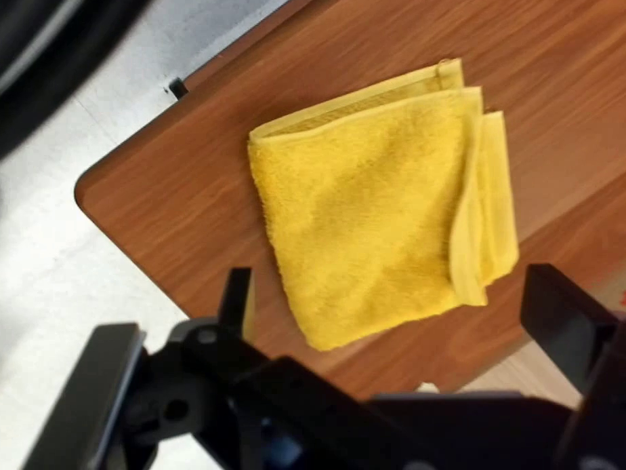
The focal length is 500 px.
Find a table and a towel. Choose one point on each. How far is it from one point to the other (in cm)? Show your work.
Table: pixel (582, 70), depth: about 35.3 cm
Towel: pixel (372, 213), depth: about 34.3 cm
Offset in the image plane: about 18.2 cm
Depth offset = 35.3 - 34.3 = 1.0 cm
Distance = sqrt(offset in the image plane^2 + depth offset^2) = sqrt(18.2^2 + 1.0^2) = 18.2 cm
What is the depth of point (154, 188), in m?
0.320
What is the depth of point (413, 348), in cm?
41.9
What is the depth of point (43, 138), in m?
0.991
